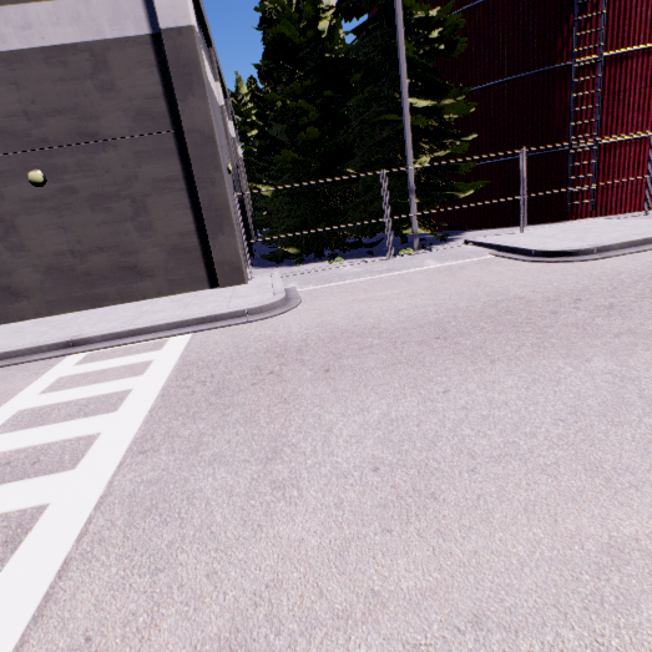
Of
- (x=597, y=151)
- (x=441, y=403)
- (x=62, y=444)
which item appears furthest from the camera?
(x=597, y=151)

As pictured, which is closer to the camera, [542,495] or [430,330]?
[542,495]

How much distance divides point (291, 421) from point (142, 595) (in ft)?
7.82

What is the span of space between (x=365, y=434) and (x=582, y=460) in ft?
6.68

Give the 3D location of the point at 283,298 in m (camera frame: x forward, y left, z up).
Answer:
(10.68, 1.15, 0.72)

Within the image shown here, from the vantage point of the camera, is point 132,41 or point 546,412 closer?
point 546,412

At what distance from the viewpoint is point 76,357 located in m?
9.00

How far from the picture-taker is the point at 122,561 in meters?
3.19

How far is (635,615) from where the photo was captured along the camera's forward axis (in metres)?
2.33

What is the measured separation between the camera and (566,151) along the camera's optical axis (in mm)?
16949

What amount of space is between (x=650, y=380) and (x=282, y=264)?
14629mm

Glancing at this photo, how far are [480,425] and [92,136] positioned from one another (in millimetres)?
13269

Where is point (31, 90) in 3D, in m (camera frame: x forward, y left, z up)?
(11.28, 8.41, 6.71)

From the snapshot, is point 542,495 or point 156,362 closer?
point 542,495

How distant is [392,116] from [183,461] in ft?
46.0

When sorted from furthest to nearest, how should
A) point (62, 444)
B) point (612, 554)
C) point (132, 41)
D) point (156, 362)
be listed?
point (132, 41) > point (156, 362) > point (62, 444) > point (612, 554)

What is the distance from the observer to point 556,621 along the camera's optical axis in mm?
2349

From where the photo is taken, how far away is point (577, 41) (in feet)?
51.6

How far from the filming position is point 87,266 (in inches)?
503

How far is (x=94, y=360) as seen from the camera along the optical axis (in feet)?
28.0

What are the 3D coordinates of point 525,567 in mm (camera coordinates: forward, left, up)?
(2694, -1338, -1630)

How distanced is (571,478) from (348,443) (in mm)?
2059

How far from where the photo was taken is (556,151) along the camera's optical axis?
1704cm
